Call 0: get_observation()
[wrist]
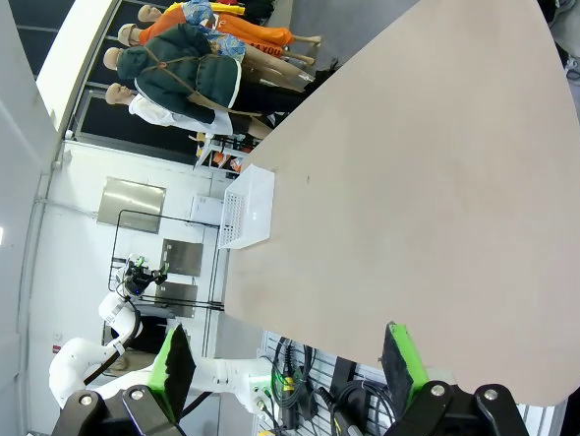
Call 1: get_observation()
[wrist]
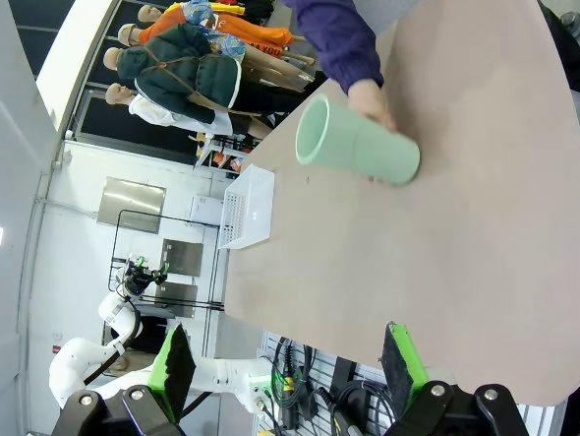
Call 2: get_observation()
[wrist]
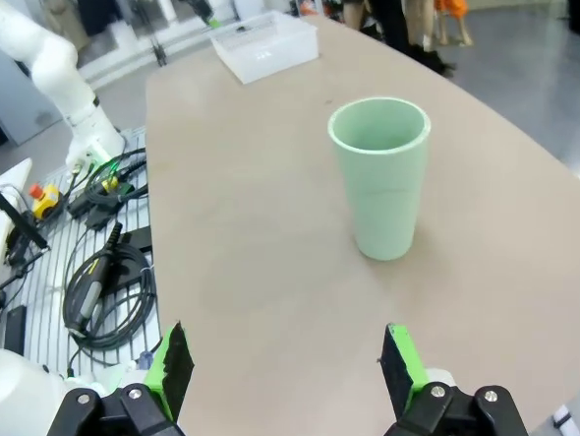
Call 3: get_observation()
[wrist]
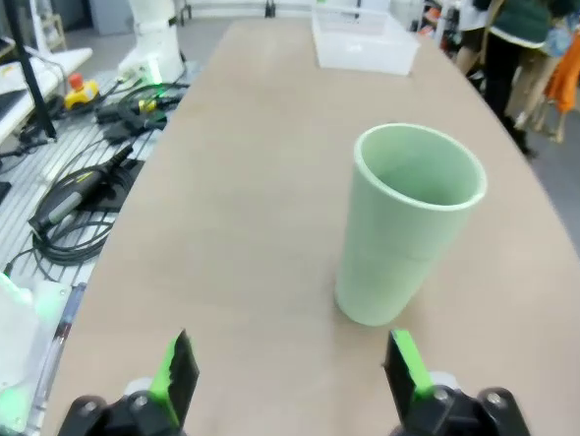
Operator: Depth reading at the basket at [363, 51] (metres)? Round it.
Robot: about 0.7 meters
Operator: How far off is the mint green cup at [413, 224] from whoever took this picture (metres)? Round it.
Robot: about 0.2 meters
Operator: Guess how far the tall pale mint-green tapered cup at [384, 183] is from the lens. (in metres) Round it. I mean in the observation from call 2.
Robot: about 0.3 meters
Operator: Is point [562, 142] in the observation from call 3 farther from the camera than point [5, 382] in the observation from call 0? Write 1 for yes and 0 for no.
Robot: 0
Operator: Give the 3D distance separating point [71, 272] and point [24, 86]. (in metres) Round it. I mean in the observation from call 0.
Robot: about 2.3 meters
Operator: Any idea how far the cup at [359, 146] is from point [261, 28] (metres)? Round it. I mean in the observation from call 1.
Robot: about 2.9 meters
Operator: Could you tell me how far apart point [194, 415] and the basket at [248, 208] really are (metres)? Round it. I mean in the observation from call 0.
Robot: about 3.9 meters
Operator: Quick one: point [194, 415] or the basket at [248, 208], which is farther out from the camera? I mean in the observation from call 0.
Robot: point [194, 415]
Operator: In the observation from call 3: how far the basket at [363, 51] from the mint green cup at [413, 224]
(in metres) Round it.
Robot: about 0.6 meters
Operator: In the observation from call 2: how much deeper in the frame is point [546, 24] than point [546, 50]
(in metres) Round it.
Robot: about 0.4 meters
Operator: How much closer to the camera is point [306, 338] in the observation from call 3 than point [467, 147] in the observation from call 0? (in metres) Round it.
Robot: 0.1 meters
